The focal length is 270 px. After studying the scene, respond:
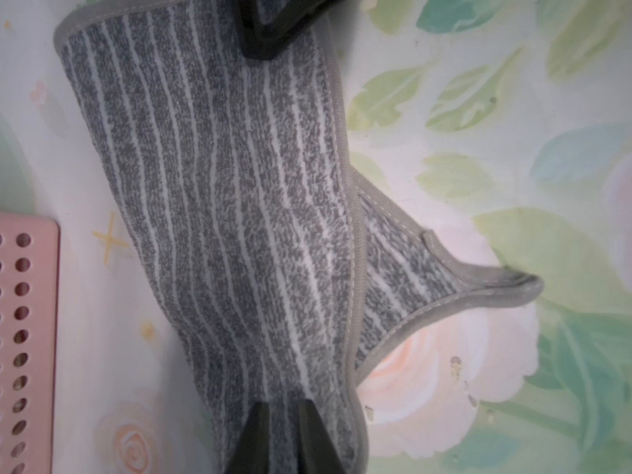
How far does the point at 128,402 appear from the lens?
160 millimetres

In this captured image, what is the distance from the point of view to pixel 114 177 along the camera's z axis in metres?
0.149

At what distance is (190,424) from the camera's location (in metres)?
0.152

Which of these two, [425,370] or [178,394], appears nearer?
[425,370]

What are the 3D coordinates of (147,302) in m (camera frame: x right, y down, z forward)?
(-0.107, 0.039, 0.155)

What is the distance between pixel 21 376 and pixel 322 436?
0.712 ft

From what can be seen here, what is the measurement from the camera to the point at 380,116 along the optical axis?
133 millimetres

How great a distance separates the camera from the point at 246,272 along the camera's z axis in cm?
13.4

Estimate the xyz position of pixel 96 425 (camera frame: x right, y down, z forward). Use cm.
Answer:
(-15.5, 12.5, 16.5)

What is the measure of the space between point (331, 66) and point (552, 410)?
0.175m

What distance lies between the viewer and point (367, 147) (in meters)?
0.133

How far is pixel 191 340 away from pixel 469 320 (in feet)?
0.474

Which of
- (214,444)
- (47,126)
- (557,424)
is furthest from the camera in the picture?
(47,126)

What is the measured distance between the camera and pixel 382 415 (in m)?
0.135

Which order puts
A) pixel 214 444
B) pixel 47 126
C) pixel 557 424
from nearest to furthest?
pixel 557 424, pixel 214 444, pixel 47 126

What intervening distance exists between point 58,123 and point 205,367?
0.608 feet

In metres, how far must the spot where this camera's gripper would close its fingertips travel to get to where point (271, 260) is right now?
0.057

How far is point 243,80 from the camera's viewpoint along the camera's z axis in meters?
0.134

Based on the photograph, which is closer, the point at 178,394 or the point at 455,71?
the point at 455,71

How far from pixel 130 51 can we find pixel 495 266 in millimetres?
216

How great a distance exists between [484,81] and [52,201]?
0.868 ft

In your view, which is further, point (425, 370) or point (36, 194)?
point (36, 194)

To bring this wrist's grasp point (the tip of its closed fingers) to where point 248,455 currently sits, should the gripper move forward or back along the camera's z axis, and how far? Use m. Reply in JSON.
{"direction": "back", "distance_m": 0.027}

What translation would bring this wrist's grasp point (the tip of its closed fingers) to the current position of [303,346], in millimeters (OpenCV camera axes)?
(4, -3, 36)

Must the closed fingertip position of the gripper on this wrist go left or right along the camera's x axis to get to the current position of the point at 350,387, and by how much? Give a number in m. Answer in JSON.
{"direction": "right", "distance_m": 0.028}

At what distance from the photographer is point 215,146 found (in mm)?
138

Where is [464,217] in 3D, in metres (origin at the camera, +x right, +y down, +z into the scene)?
(0.065, -0.008, 0.128)
